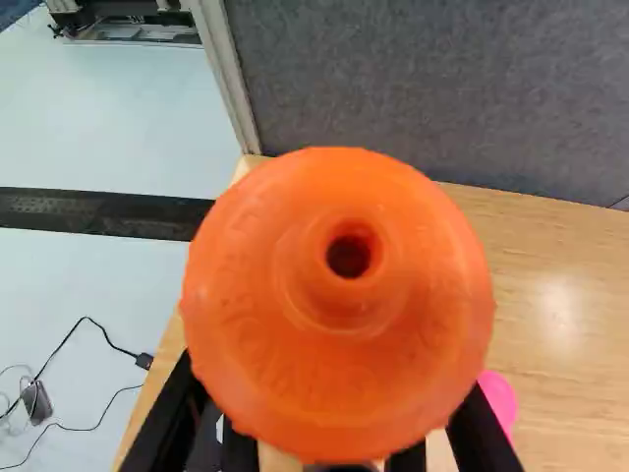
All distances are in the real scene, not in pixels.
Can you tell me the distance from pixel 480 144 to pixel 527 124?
2.88 inches

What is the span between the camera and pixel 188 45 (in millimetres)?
1983

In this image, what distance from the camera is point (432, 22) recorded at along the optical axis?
30.5cm

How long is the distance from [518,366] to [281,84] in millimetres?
613

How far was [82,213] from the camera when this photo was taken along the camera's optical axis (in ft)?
4.26

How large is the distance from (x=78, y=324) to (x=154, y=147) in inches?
43.61

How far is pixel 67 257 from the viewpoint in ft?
3.93

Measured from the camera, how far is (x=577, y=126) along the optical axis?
0.39 m

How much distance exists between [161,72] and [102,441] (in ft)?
7.90

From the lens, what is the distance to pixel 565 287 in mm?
417

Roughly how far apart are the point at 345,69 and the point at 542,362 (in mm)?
567

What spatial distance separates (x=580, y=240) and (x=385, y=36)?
1.755 ft

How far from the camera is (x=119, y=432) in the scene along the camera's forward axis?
884 mm

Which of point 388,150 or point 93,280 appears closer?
point 388,150

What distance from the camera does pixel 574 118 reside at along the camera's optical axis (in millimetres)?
377

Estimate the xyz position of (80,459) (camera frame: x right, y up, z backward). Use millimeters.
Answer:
(-938, -833, -843)

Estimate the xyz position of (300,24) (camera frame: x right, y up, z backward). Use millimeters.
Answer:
(-32, 317, -332)

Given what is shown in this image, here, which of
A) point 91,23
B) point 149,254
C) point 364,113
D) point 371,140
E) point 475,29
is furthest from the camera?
point 91,23

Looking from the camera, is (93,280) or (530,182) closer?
(530,182)

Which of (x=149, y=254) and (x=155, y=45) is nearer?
(x=149, y=254)

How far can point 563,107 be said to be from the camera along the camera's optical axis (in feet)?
1.20

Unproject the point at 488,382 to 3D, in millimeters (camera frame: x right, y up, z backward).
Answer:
(149, -123, -206)

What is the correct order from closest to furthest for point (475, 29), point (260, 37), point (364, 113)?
1. point (475, 29)
2. point (260, 37)
3. point (364, 113)
